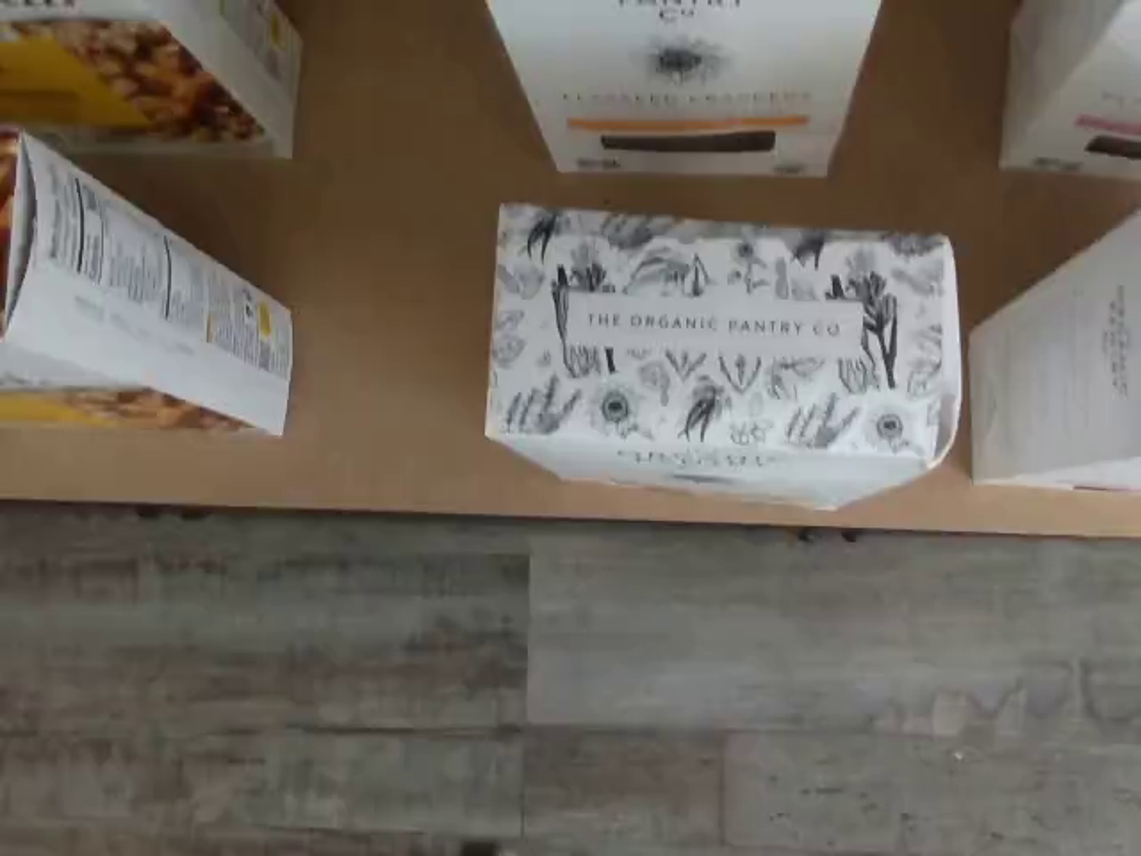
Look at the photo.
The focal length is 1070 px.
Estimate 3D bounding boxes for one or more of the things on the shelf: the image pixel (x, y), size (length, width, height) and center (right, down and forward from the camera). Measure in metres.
white patterned box: [810, 368], [0.122, 0.065, 0.193], [0.049, -0.011, 0.370] m

